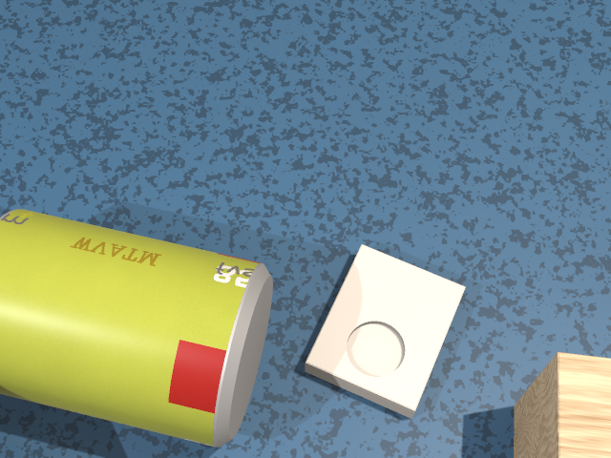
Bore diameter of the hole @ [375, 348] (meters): 0.025 meters
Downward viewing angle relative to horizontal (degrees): 63°
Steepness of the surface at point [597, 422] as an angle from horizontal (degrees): 0°
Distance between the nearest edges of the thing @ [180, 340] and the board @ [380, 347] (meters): 0.019 meters
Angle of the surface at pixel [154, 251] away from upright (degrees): 52°
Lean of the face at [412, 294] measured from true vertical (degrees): 90°
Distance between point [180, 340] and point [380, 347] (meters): 0.102 meters
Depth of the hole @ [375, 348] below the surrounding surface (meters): 0.003 meters
